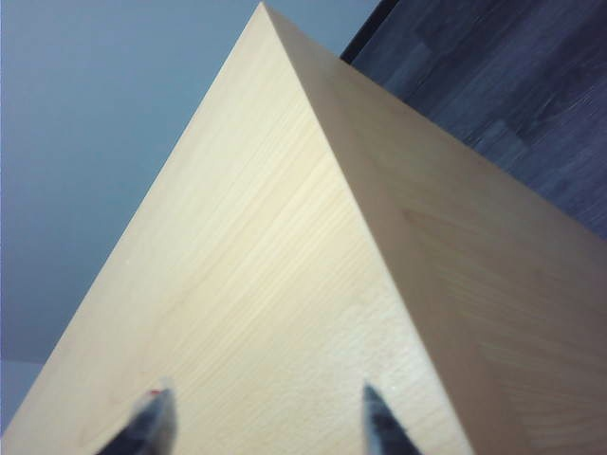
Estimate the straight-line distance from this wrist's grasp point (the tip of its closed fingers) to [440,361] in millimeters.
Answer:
63

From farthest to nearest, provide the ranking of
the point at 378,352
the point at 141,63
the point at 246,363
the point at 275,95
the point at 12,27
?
the point at 141,63, the point at 12,27, the point at 275,95, the point at 246,363, the point at 378,352

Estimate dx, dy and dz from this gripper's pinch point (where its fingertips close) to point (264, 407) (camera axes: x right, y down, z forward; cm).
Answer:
(-1.1, 4.1, 9.2)

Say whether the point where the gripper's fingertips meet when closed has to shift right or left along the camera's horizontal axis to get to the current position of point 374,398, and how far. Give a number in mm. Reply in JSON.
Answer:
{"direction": "right", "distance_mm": 23}

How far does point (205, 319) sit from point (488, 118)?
1.006 metres

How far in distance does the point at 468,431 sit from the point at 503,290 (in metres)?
0.114

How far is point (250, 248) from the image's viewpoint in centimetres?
23.9

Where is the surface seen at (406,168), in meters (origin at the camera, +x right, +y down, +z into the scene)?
(0.059, -0.035, 0.263)

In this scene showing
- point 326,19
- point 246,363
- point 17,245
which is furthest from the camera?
point 17,245

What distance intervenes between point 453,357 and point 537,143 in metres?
0.951

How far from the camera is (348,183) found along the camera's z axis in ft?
0.622

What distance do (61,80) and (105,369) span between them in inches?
45.56

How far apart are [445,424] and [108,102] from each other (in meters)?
1.448

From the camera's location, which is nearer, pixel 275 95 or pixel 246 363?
pixel 246 363

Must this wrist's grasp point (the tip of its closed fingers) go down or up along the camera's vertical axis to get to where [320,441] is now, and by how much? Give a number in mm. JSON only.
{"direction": "down", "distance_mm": 40}

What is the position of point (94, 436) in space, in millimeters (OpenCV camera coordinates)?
(-175, 171, 352)

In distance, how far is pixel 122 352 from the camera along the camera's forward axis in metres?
0.358

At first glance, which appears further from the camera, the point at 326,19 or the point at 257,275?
the point at 326,19

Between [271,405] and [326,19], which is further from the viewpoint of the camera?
[326,19]

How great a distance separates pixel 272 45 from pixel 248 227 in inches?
5.33

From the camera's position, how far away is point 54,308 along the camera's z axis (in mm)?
1955

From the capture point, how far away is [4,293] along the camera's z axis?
1.790 m

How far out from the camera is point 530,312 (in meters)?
0.218

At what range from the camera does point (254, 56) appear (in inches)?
12.66

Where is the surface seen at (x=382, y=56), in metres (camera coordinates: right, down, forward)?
(0.251, -0.578, 1.474)

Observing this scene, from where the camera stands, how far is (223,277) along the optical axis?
255 millimetres

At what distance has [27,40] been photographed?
3.781ft
